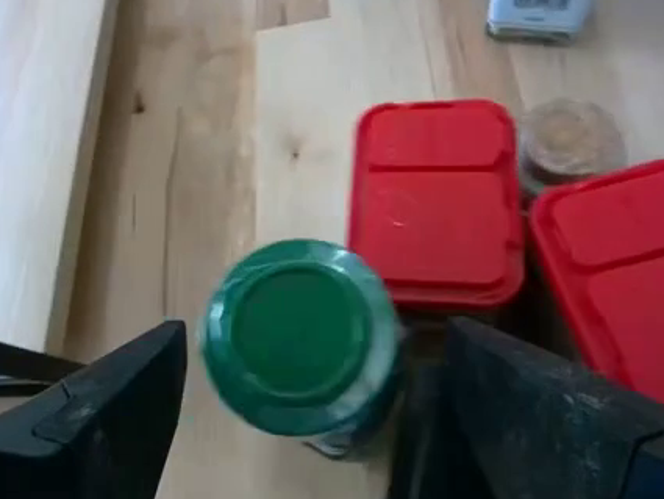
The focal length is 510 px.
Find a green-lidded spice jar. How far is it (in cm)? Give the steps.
Location: (300, 338)
Edge pixels: (270, 432), (340, 246)
Size in the image = sqrt((340 - 270)^2 + (432 - 246)^2) = 199 px
Physical size ≈ 4.0 cm
Depth = focal length * physical size / size in the image = 510 * 4.0 / 199 = 10.3 cm
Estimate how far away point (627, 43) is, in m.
0.240
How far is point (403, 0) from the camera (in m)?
0.281
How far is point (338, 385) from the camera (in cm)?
9.4
